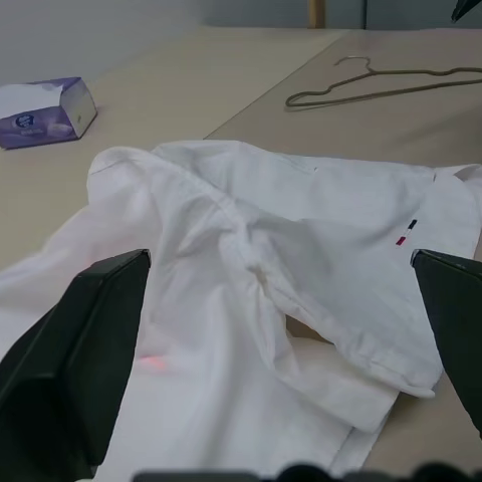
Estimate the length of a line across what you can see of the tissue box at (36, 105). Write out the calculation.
True size: about 8.1 cm
Edge pixels: (34, 82), (41, 143)
Size in the image = sqrt((41 - 34)^2 + (143 - 82)^2) = 61 px
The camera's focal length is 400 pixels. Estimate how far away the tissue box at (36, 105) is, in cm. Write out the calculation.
Depth = focal length * true size / size in the image = 400 * 8.1 / 61 = 53.1 cm
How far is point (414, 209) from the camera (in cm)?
30.8
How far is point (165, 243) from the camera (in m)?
0.202
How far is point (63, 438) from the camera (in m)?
0.065
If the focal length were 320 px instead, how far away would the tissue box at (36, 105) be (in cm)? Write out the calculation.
Depth = focal length * true size / size in the image = 320 * 8.1 / 61 = 42.5 cm
